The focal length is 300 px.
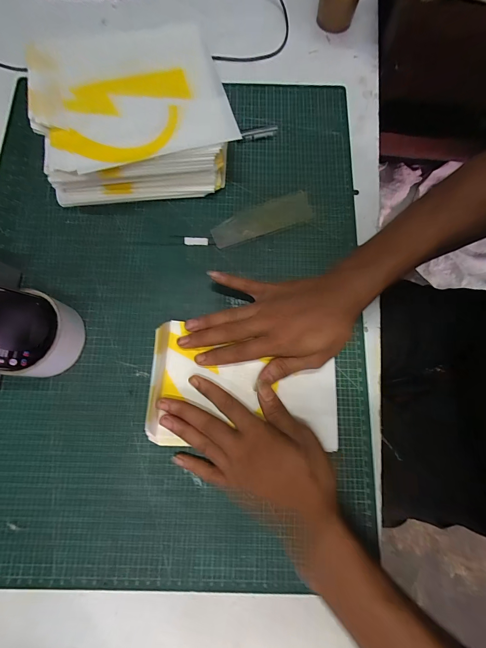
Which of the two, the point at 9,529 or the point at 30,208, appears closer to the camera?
the point at 9,529

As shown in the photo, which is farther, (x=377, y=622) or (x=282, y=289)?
(x=282, y=289)

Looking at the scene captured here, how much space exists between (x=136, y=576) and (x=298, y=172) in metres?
0.475

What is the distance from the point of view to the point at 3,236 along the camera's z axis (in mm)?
364

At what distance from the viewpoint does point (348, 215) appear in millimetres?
370

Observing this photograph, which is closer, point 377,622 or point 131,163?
point 377,622

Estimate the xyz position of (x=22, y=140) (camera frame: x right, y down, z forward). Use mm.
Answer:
(-291, -242, 397)

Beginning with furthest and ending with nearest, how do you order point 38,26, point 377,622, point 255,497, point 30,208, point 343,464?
1. point 38,26
2. point 30,208
3. point 343,464
4. point 255,497
5. point 377,622

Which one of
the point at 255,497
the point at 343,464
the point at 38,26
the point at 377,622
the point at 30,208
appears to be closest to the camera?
the point at 377,622

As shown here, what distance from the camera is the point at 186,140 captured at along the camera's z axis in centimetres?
31.8

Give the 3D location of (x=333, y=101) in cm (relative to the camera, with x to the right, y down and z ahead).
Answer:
(12.3, -30.2, 40.8)

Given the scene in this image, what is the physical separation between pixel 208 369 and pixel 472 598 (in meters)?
1.065

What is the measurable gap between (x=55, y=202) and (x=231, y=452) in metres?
0.360

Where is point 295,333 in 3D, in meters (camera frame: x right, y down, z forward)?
(0.051, 0.009, 0.292)

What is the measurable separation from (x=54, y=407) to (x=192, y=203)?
0.279 m

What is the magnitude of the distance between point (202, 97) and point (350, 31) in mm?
291

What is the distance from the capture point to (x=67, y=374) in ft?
1.073

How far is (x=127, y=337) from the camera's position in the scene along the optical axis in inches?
13.20

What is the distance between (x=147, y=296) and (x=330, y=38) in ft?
1.516

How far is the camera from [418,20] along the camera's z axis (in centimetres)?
36.3

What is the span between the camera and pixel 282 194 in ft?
1.231

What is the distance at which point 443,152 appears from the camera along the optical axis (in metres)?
0.835

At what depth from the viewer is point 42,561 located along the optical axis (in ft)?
0.941
